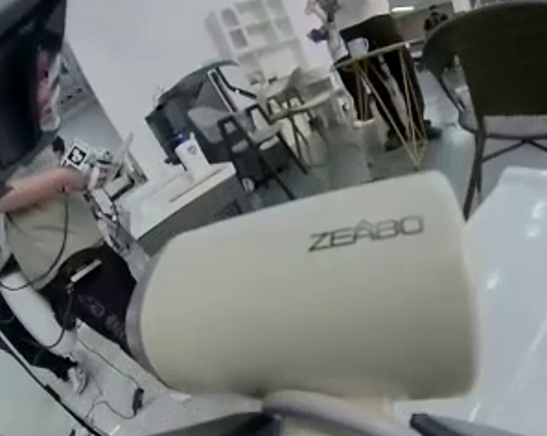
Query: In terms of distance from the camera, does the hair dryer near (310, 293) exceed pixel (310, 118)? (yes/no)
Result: no
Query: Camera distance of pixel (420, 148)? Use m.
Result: about 1.749 m
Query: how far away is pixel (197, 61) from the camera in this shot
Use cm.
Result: about 316.6 cm
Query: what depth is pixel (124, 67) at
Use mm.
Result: about 2716 mm
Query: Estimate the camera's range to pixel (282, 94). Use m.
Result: about 2.907 m
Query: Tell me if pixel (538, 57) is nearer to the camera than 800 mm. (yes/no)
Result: yes
